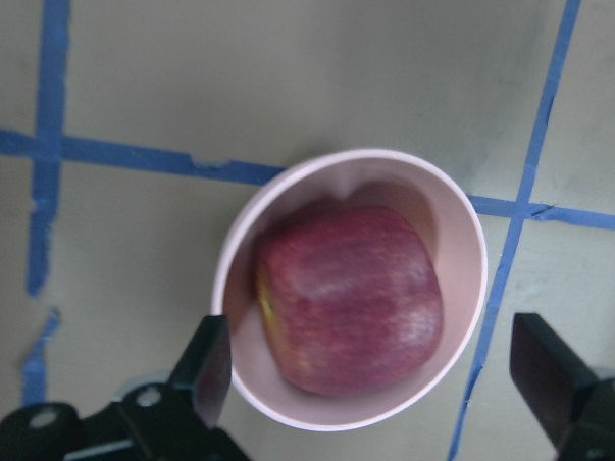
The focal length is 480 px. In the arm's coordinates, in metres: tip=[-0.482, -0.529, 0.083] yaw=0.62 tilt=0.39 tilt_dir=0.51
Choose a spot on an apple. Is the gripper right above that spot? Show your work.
Apple: at (348, 290)
Going straight down, the gripper lands at: (338, 297)
Error right in the image ≈ 0.005 m
Error up in the image ≈ 0.002 m
Image right, in the arm's axes = (cos(yaw), sin(yaw)) = (cos(0.62), sin(0.62)) = (0.814, 0.581)
Image up, in the arm's axes = (-sin(yaw), cos(yaw)) = (-0.581, 0.814)
Move = error right × image right + error up × image up = 0.005 × (0.814, 0.581) + 0.002 × (-0.581, 0.814) = (0.003, 0.005) m
Target = tip + move = (-0.482, -0.529) + (0.003, 0.005) = (-0.479, -0.524) m
Length of the move = √(0.003² + 0.005²) = 0.006 m
Lined up (within 0.02 m)? 0.006 < 0.02, so yes
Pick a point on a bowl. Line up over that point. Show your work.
Bowl: at (393, 180)
Going straight down, the gripper lands at: (338, 297)
Error right in the image ≈ 0.036 m
Error up in the image ≈ 0.040 m
Image right, in the arm's axes = (cos(yaw), sin(yaw)) = (cos(0.62), sin(0.62)) = (0.814, 0.581)
Image up, in the arm's axes = (-sin(yaw), cos(yaw)) = (-0.581, 0.814)
Move = error right × image right + error up × image up = 0.036 × (0.814, 0.581) + 0.040 × (-0.581, 0.814) = (0.006, 0.053) m
Target = tip + move = (-0.482, -0.529) + (0.006, 0.053) = (-0.476, -0.476) m
Length of the move = √(0.006² + 0.053²) = 0.053 m
Lined up before the move (within 0.02 m)? 0.053 ≥ 0.02, so no
